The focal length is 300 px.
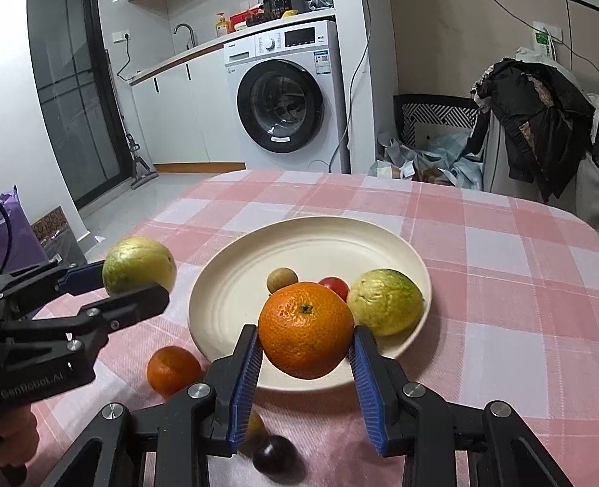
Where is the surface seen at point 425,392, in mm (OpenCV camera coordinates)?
(36, 42, 71)

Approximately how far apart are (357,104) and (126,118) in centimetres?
196.8

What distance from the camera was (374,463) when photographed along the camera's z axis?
0.133m

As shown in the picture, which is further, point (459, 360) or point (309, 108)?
point (309, 108)

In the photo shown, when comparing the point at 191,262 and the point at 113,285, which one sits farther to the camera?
the point at 191,262

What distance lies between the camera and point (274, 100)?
1476 millimetres

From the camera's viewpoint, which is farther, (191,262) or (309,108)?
(309,108)

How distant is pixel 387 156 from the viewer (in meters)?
1.375

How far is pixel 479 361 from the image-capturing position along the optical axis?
0.176 m

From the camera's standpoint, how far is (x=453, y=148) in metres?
1.539

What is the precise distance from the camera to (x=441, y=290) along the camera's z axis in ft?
0.794

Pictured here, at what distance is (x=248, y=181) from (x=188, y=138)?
5.811 feet

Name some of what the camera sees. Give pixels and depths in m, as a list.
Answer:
- dimpled orange (306, 330): 0.106 m

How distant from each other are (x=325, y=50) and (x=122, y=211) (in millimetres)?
1708

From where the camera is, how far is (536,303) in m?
0.206

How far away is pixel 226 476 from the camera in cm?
13.4

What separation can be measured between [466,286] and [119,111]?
2.664m

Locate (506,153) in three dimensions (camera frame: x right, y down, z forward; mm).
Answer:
(707, -323, 800)
